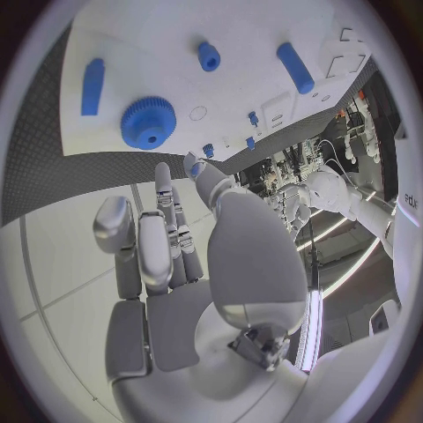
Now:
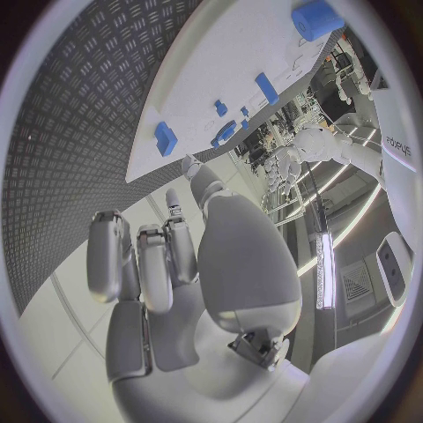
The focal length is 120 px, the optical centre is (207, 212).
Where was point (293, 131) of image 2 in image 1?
[298, 175]
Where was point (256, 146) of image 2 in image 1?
[256, 181]
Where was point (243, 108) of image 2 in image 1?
[252, 114]
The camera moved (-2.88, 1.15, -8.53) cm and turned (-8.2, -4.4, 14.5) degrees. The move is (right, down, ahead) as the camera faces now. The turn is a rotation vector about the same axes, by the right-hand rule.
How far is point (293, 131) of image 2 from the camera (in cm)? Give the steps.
In image 1: (298, 175)
Lens distortion: too large to triangulate
Depth ~ 66.2 cm
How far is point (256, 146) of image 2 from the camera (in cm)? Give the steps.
In image 1: (256, 181)
Lens distortion: too large to triangulate
Depth ~ 175.6 cm
